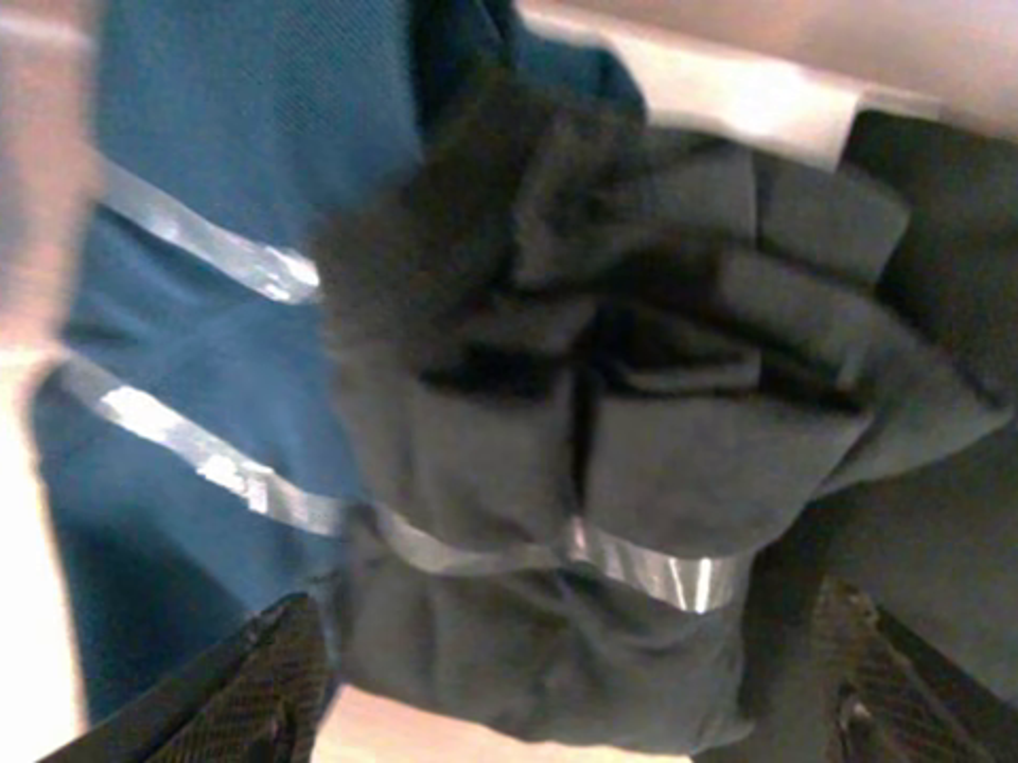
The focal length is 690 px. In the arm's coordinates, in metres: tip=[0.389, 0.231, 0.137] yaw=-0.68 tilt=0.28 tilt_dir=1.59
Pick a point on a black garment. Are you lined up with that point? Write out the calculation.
Black garment: pixel (626, 361)
Spot straight below the gripper: (583, 497)
Gap right in the image ~ 0.008 m
Gap up in the image ~ 0.028 m
Image right, in the arm's axes = (cos(yaw), sin(yaw)) = (cos(-0.68), sin(-0.68)) = (0.778, -0.629)
Image up, in the arm's axes = (-sin(yaw), cos(yaw)) = (0.629, 0.778)
Move = gap right * image right + gap up * image up = 0.008 * (0.778, -0.629) + 0.028 * (0.629, 0.778) = (0.024, 0.017) m
New position = tip + move = (0.389, 0.231) + (0.024, 0.017) = (0.413, 0.248) m
Length of the move = sqrt(0.024**2 + 0.017**2) = 0.029 m
Lined up (within 0.02 m)? 0.029 >= 0.02, so no
